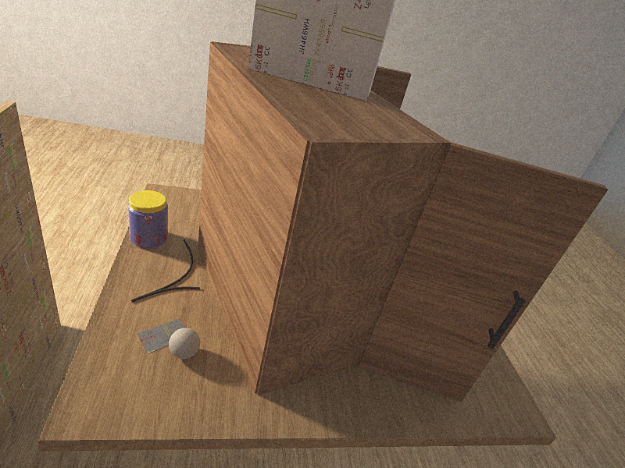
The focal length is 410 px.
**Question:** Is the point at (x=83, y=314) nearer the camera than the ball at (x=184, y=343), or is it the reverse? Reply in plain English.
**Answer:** When the point at (x=83, y=314) and the ball at (x=184, y=343) are compared by distance to the camera, the closer is the ball at (x=184, y=343).

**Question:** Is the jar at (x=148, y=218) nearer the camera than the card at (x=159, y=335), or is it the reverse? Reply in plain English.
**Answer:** When the jar at (x=148, y=218) and the card at (x=159, y=335) are compared by distance to the camera, the closer is the card.

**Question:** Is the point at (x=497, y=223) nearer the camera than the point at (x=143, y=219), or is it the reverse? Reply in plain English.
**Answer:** When the point at (x=497, y=223) and the point at (x=143, y=219) are compared by distance to the camera, the closer is the point at (x=497, y=223).

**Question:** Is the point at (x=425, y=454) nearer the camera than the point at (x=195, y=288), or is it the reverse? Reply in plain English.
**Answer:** When the point at (x=425, y=454) and the point at (x=195, y=288) are compared by distance to the camera, the closer is the point at (x=195, y=288).

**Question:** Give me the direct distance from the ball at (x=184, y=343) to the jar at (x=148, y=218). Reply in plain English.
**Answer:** As the crow flies, the ball at (x=184, y=343) to the jar at (x=148, y=218) is 0.350 m.

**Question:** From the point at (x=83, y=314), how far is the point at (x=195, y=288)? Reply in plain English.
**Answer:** In the real scene, the point at (x=83, y=314) and the point at (x=195, y=288) are separated by 0.961 m, point to point.

